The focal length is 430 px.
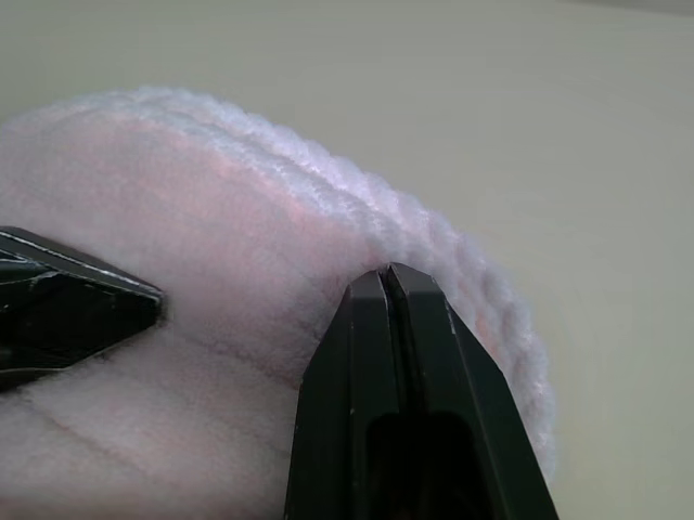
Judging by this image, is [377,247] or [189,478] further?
[377,247]

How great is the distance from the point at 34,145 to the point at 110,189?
0.025 meters

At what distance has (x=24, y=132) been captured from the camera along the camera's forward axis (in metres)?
0.106

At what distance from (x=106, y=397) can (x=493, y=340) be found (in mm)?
82

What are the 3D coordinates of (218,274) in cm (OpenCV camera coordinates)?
(-2.7, 0.4, 9.2)

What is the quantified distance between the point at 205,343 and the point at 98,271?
2.7cm

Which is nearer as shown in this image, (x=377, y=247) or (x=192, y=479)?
(x=192, y=479)

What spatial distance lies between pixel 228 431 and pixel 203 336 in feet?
0.066

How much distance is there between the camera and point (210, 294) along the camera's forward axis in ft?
0.299

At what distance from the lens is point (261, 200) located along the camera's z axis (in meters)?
0.099

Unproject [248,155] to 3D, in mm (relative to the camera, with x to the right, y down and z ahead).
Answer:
(-23, -25, 105)

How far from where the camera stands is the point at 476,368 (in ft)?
0.214

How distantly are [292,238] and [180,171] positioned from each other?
32mm

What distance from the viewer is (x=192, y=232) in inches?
3.78

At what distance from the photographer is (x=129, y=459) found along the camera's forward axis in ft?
0.246

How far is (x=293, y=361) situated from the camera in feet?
0.285

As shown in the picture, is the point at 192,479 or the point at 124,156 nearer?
the point at 192,479

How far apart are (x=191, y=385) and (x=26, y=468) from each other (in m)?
0.030

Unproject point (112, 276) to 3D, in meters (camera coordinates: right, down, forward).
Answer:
(-0.049, 0.004, 0.089)

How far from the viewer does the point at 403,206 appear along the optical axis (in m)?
0.106

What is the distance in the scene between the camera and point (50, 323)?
0.082 meters
